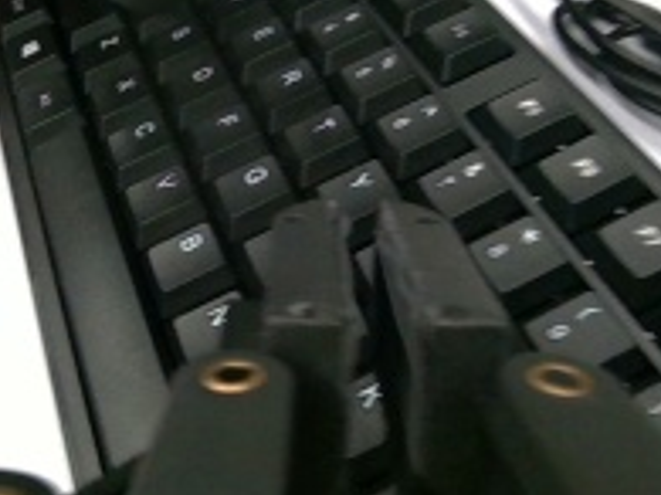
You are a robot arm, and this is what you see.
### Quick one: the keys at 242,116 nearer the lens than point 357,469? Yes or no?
no

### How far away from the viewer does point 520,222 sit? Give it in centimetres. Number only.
14.5

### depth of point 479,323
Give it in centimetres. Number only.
7.3

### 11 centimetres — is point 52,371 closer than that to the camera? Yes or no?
no

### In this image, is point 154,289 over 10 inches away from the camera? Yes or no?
no

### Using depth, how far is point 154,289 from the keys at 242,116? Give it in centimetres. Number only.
4.7

